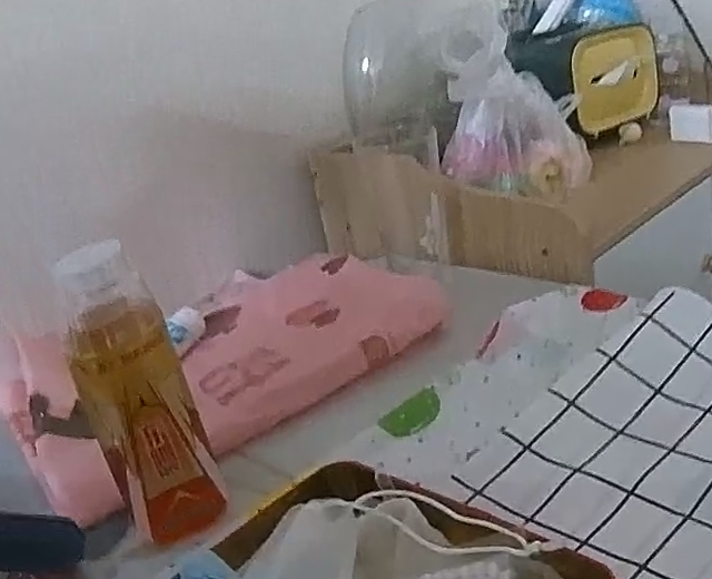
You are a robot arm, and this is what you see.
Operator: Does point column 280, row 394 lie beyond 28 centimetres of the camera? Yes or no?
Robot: yes
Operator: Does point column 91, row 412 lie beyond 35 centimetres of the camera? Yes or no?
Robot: yes
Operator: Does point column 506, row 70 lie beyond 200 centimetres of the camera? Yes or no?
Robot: no
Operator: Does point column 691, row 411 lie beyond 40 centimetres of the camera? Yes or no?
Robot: yes
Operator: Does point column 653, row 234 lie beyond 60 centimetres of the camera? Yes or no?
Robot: yes
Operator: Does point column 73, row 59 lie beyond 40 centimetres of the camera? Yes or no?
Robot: yes
